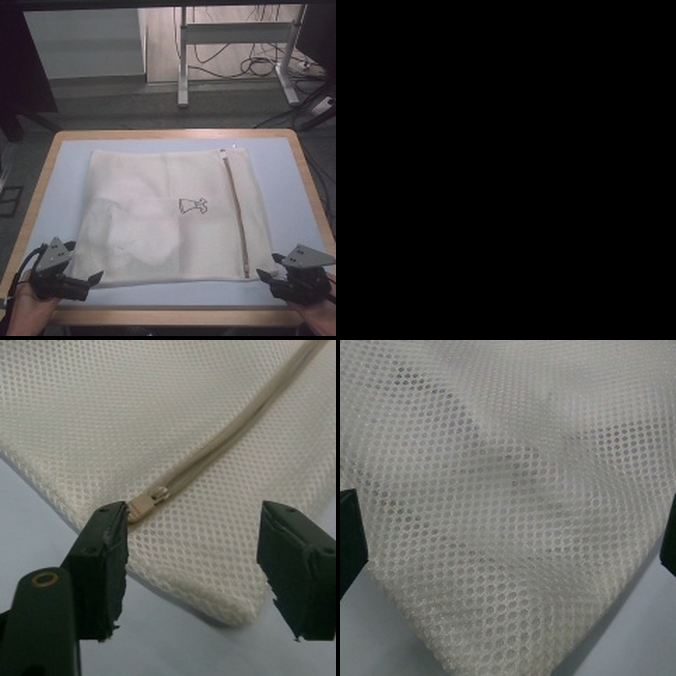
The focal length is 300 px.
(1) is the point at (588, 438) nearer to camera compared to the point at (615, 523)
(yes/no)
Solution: no
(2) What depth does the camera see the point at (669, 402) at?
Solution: The camera is 7.0 in from the point at (669, 402).
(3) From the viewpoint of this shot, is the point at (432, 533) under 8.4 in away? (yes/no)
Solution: yes
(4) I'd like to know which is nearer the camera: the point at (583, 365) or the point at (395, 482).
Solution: The closer one is the point at (395, 482).
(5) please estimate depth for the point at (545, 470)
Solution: Approximately 5.9 in.
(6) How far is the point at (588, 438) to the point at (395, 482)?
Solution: Somewhere around 4.0 in.
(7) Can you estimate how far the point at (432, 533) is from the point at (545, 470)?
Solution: Best guess: 2.4 in.
